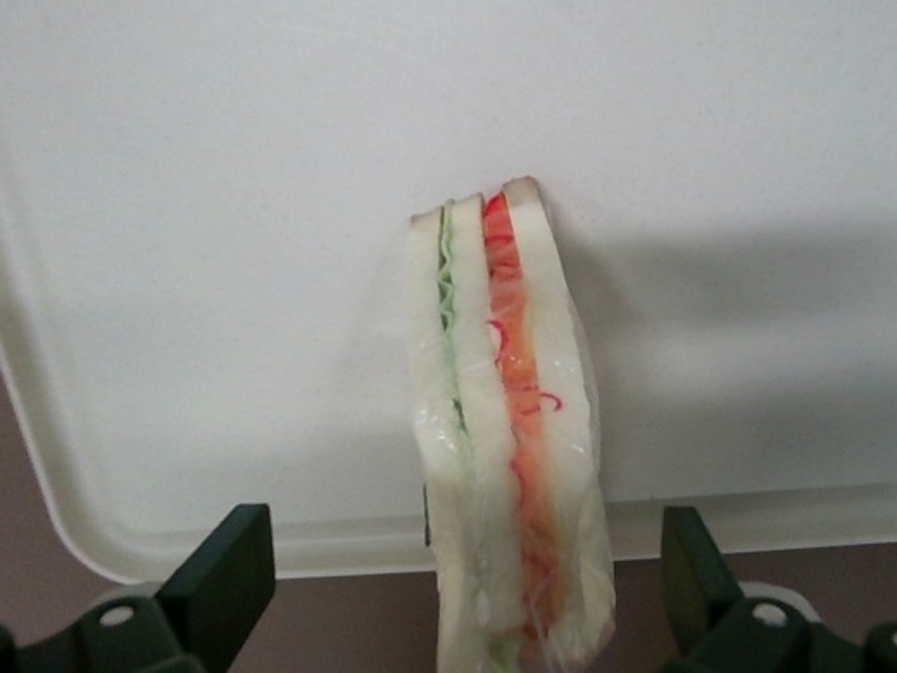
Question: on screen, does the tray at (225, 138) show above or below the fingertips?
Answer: above

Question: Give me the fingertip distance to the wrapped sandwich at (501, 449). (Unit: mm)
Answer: 18 mm

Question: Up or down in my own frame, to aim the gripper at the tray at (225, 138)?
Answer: up

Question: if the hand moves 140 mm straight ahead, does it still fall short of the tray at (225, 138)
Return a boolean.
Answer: false

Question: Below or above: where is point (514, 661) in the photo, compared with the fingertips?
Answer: below

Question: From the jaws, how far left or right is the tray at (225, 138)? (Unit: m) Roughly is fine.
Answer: left 0.09 m

